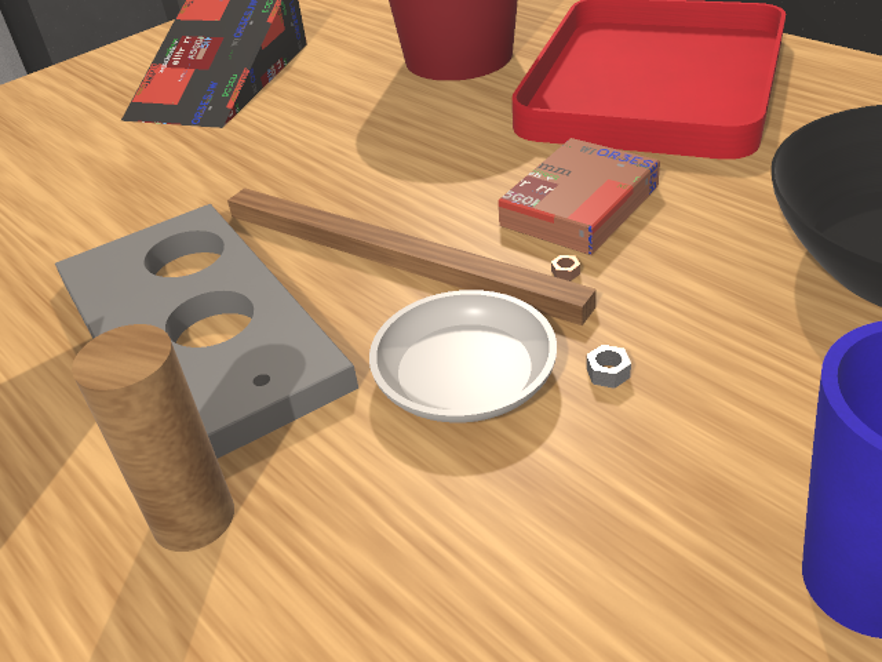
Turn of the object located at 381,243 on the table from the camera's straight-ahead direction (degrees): 53
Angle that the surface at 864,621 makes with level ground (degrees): 84
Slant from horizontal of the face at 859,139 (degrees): 59
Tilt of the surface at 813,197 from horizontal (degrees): 51
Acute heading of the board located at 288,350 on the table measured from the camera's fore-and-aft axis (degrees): 28
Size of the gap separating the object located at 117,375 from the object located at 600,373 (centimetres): 12.0
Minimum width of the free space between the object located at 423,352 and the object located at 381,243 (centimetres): 0.9
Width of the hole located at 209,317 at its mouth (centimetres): 3.2
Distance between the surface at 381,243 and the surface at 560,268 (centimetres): 7.2
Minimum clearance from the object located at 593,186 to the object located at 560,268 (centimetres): 0.9
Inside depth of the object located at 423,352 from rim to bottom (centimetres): 0.9
